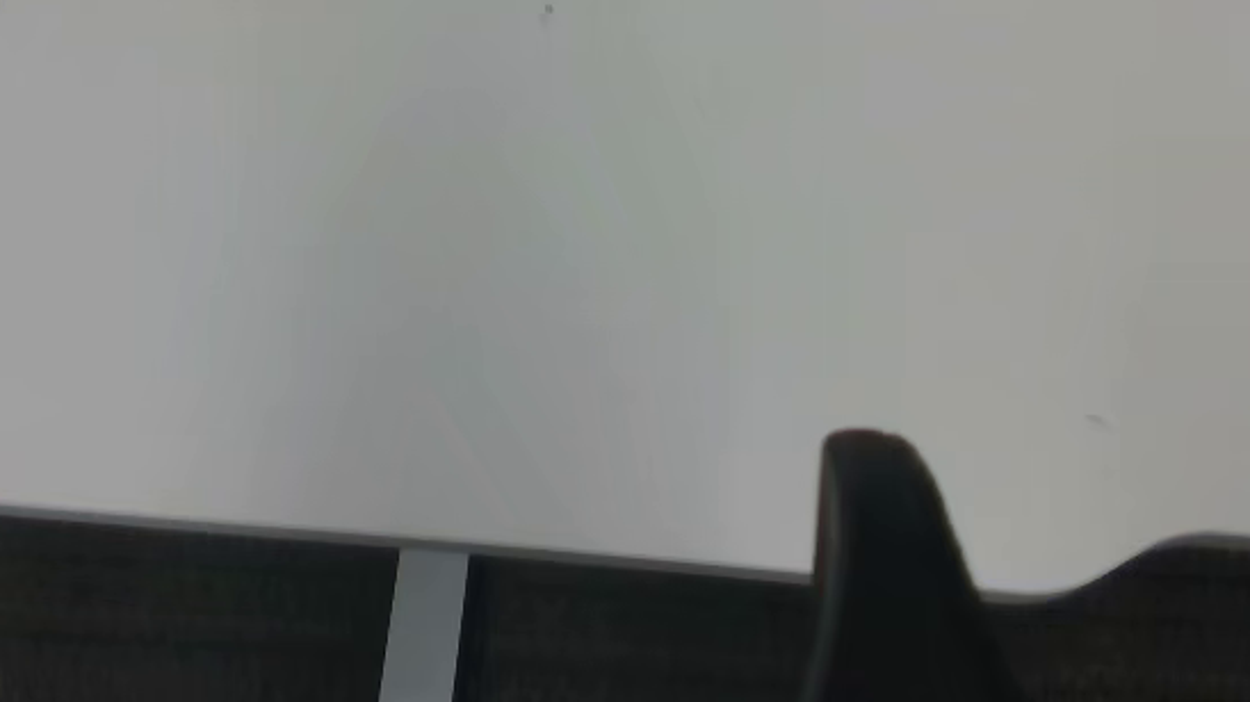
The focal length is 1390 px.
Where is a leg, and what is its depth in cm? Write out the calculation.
Location: (423, 643)
Edges: (387, 643), (458, 652)
Size in pixels = sqrt((458 - 387)^2 + (652 - 643)^2) = 72 px
Actual size: about 6.2 cm
Distance from the camera = focal length * actual size / size in pixels = 1390 * 6.2 / 72 = 119.7 cm
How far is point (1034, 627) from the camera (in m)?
1.25
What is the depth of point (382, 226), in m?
0.52
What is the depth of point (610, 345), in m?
0.50
